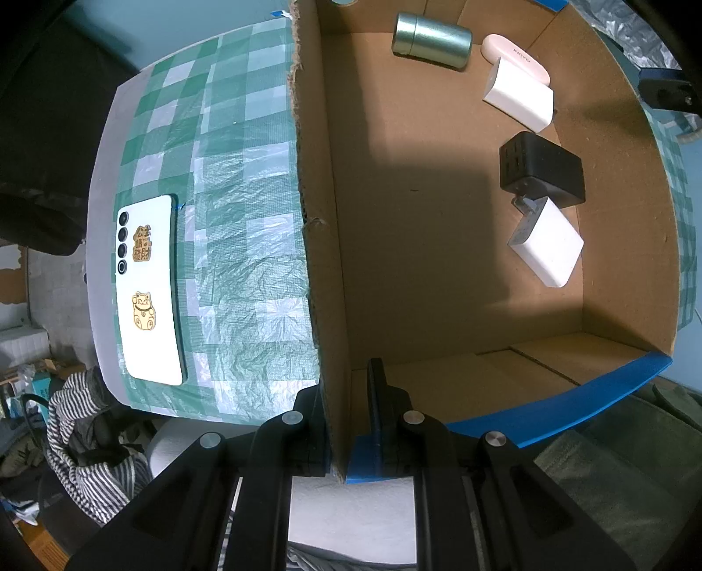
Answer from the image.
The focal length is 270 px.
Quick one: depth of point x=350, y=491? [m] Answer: 0.475
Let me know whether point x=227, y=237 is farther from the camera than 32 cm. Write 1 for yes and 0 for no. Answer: 0
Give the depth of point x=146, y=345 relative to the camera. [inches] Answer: 7.1
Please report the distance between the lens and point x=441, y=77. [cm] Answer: 16.1
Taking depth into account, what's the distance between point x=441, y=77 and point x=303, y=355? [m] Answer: 0.253
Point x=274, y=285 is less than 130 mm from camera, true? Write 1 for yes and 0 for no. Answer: 0
